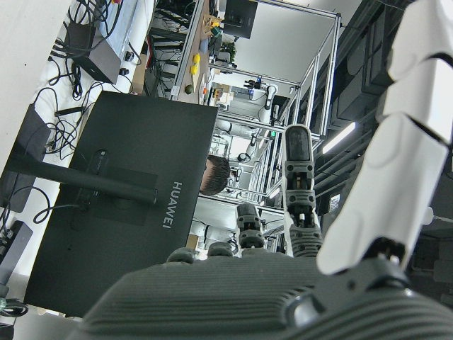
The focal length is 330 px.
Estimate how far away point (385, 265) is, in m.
0.083
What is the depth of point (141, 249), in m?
0.708
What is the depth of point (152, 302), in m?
0.087
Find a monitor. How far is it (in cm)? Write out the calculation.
Pixel: (146, 142)
Endpoints: (93, 304), (161, 99)
Size in the image = √((161 − 93)² + (304 − 99)²) = 216 px
Physical size ≈ 49.8 cm
Depth = focal length × physical size ÷ size in the image = 330 × 49.8 ÷ 216 = 76.1 cm
